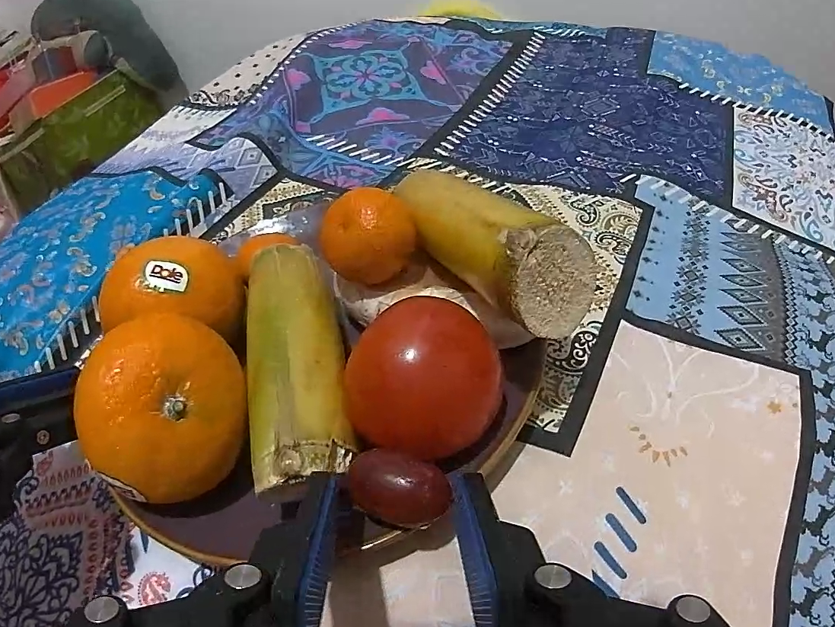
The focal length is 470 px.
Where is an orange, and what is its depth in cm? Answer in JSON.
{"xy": [158, 411], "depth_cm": 12.7}
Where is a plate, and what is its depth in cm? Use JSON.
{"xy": [217, 528], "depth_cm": 14.3}
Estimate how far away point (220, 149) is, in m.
0.292
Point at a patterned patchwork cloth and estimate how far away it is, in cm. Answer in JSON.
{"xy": [758, 428], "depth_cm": 13.9}
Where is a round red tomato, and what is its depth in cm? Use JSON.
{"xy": [425, 369], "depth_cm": 12.5}
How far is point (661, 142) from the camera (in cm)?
27.0
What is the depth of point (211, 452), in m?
0.138
